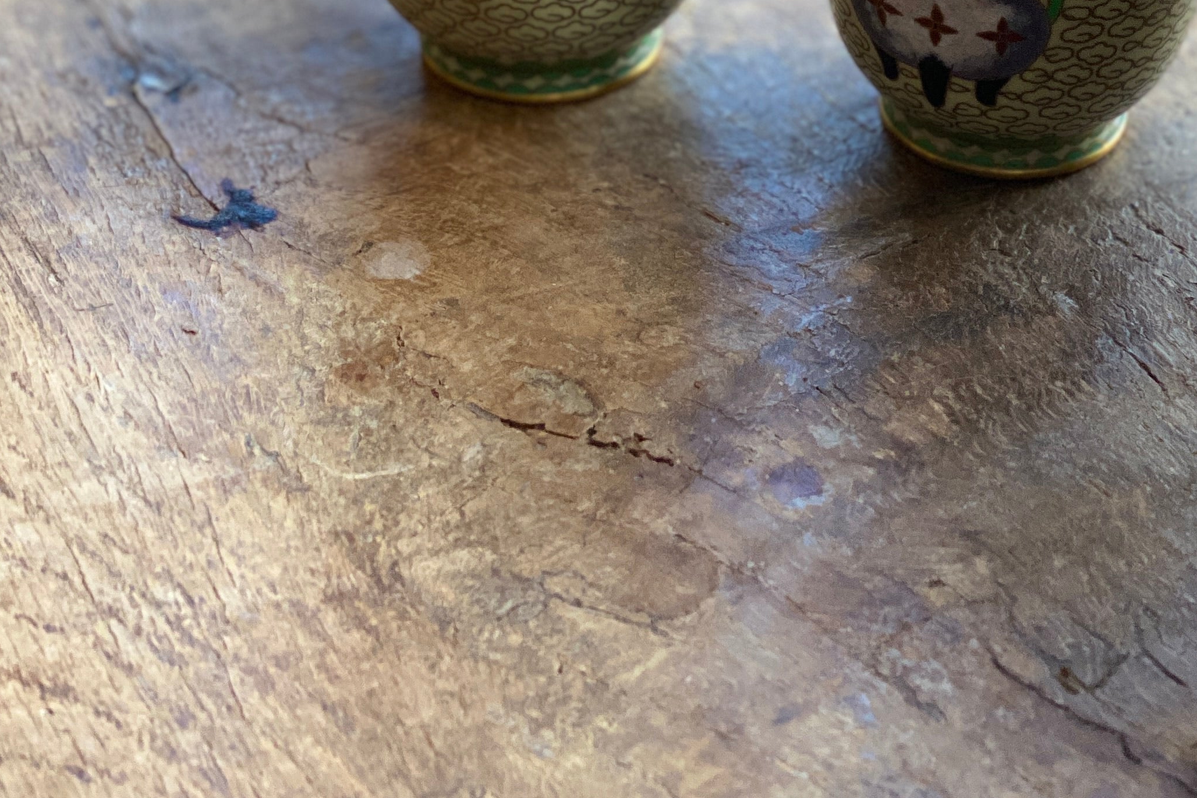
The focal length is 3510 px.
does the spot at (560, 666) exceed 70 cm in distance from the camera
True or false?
False.

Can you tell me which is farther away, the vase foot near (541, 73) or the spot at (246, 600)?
The vase foot near (541, 73).

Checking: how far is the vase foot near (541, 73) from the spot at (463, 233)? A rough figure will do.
4 cm.

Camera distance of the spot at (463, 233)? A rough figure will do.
60 cm.

